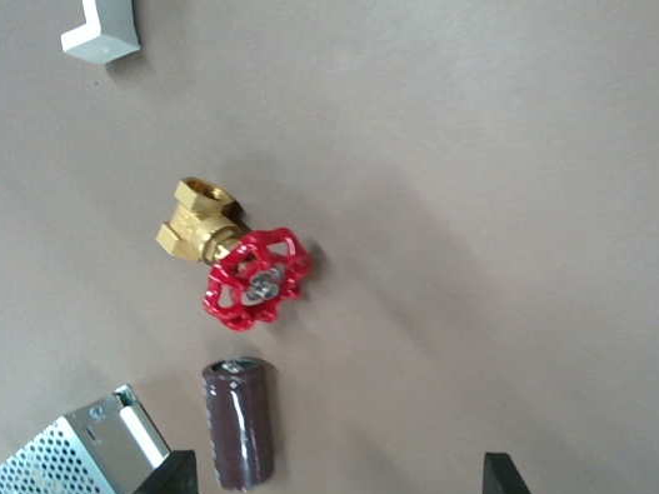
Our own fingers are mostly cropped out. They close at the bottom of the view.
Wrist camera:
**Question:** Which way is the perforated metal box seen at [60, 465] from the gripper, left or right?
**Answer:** left

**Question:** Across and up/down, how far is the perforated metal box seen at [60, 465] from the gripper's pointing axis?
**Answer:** left 6.3 in; down 1.6 in

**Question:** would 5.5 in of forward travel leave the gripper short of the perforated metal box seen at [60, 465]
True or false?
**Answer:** false

